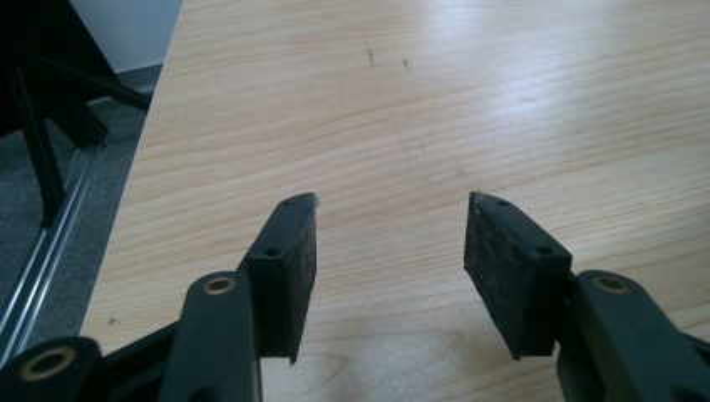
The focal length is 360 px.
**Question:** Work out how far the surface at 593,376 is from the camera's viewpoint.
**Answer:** The estimated depth of the surface at 593,376 from the camera is 2.5 in.

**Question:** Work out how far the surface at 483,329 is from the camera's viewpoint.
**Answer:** The estimated depth of the surface at 483,329 from the camera is 4.9 in.

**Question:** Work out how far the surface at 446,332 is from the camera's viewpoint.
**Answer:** The estimated depth of the surface at 446,332 from the camera is 5.0 in.

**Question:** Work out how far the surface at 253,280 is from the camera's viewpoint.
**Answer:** The estimated depth of the surface at 253,280 from the camera is 2.8 in.

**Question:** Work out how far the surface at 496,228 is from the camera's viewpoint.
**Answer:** The estimated depth of the surface at 496,228 from the camera is 3.4 in.

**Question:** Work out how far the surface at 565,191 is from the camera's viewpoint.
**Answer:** The estimated depth of the surface at 565,191 from the camera is 6.2 in.

